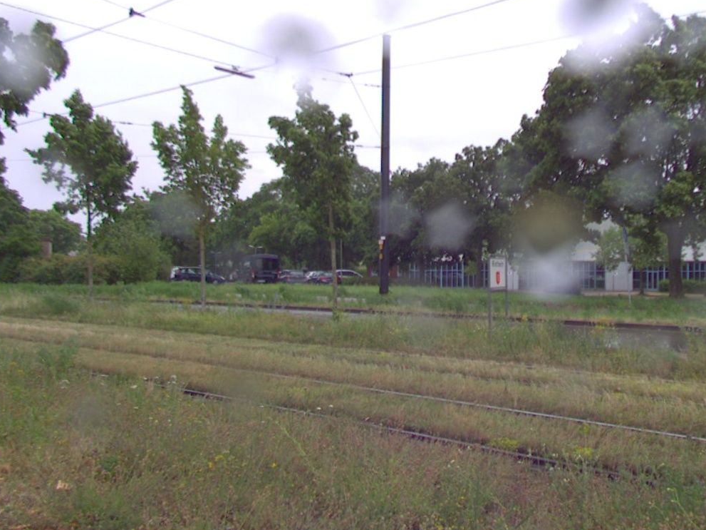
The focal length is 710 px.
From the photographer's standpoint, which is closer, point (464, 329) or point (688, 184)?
point (464, 329)

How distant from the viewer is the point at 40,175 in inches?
986

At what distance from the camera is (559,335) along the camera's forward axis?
13.2 metres

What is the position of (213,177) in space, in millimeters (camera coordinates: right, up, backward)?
(-3947, 2450, -20861)

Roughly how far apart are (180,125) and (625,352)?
15245 mm

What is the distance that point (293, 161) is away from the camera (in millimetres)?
17392

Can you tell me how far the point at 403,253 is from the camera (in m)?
52.6

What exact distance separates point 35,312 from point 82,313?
224 cm

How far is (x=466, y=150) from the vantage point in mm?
45754

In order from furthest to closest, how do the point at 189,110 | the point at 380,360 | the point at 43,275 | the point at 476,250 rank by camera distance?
the point at 476,250
the point at 43,275
the point at 189,110
the point at 380,360

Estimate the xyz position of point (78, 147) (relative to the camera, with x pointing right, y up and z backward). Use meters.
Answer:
(-8.97, 3.77, -24.40)

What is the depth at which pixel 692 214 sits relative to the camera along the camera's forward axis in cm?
3078

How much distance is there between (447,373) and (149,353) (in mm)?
5525

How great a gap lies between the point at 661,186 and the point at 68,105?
2288 cm

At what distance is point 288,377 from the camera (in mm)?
9999

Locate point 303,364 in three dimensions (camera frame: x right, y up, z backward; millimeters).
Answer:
(-705, -1428, -10723)

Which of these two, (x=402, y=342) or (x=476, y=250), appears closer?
(x=402, y=342)

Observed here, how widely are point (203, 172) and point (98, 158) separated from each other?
568 cm

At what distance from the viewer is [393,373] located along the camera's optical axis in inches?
381

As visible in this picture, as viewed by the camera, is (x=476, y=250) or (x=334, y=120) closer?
(x=334, y=120)

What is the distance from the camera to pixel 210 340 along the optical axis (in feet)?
50.2

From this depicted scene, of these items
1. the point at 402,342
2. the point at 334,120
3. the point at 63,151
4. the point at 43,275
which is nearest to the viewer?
the point at 402,342

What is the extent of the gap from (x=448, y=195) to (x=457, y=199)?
656 millimetres
